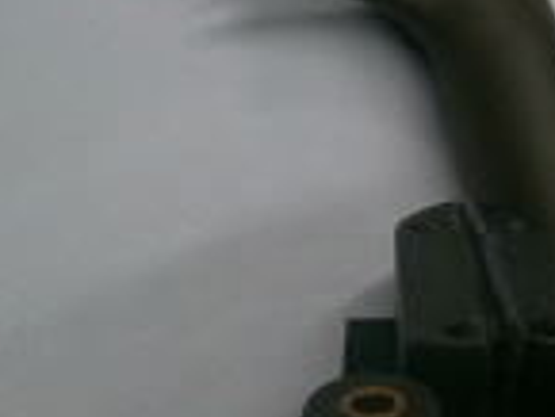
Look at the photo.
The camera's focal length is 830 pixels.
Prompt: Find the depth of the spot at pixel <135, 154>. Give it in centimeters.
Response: Its depth is about 11.1 centimeters.

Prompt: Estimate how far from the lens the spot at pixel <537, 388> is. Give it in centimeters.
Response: Around 7.5 centimeters.

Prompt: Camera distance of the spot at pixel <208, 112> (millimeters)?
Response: It's 115 millimeters away.

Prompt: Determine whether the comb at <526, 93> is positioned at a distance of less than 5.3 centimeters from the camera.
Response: no

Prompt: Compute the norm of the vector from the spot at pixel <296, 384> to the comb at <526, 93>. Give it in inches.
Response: Roughly 1.8 inches in a straight line.

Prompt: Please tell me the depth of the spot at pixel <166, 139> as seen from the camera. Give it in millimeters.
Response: It's 112 millimeters away.

